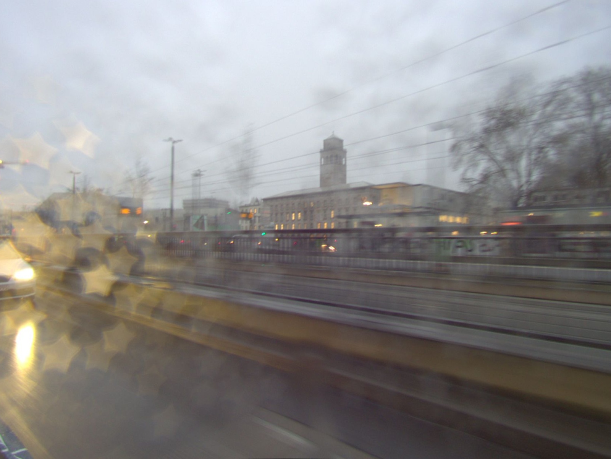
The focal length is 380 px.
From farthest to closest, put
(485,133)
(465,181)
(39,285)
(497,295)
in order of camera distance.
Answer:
1. (465,181)
2. (39,285)
3. (485,133)
4. (497,295)

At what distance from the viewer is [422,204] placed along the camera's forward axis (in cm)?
4855

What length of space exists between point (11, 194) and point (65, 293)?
101 inches

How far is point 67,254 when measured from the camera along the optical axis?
36.0ft

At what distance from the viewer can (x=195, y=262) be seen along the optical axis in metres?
16.2

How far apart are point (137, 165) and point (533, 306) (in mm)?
21778

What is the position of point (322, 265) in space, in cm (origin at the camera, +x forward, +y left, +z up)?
(1436, -62, -132)

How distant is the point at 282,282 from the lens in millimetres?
12910

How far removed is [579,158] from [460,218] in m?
21.1

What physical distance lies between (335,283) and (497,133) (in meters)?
5.80

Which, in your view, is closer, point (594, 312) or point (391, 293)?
point (594, 312)

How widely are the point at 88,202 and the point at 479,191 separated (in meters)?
45.7

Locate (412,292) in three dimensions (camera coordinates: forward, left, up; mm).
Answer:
(9823, -2728, -1562)

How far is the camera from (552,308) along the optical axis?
780 centimetres

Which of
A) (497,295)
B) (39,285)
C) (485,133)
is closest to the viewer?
(497,295)

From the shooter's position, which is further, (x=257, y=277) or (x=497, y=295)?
(x=257, y=277)

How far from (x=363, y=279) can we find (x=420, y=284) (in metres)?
1.68

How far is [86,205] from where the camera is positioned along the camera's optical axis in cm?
2994

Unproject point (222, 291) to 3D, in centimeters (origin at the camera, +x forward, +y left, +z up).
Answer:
(1504, 331, -238)

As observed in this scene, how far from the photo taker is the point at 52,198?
35987 millimetres

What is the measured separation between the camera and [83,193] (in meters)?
29.9

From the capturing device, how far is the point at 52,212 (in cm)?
3637

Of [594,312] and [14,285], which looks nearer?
[594,312]
